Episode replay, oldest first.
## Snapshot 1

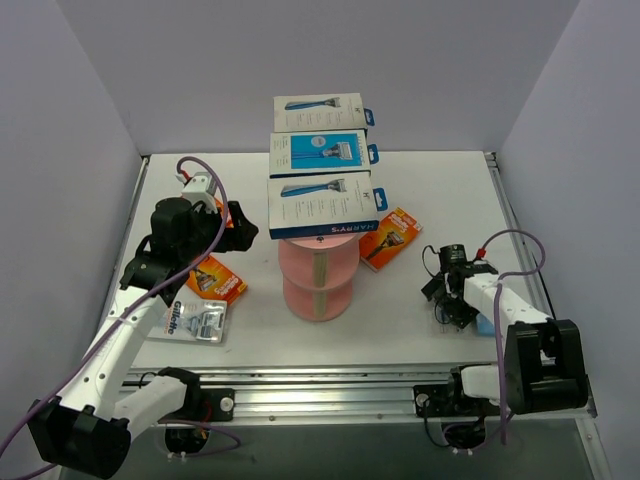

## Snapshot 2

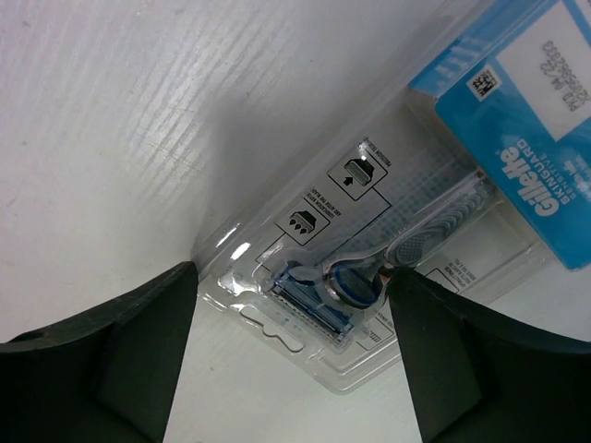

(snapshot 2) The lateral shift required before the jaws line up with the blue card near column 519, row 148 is 6.9 cm to the right.
